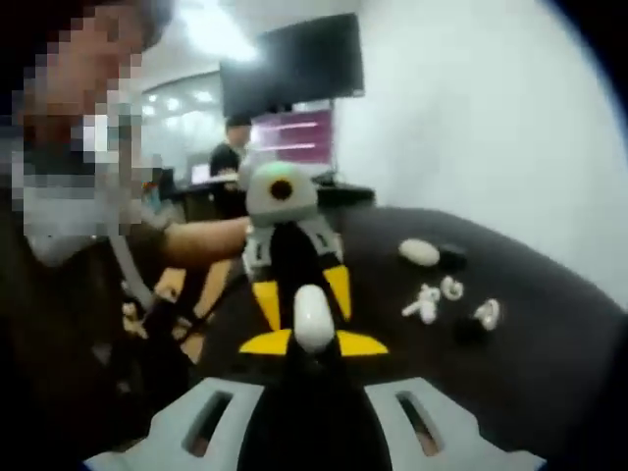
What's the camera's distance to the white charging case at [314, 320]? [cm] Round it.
11 cm
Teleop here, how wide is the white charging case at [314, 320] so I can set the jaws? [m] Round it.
0.02 m
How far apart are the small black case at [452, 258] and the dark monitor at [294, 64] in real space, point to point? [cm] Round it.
77 cm
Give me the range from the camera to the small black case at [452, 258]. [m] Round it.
0.26 m
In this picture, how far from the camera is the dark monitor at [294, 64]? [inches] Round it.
22 in
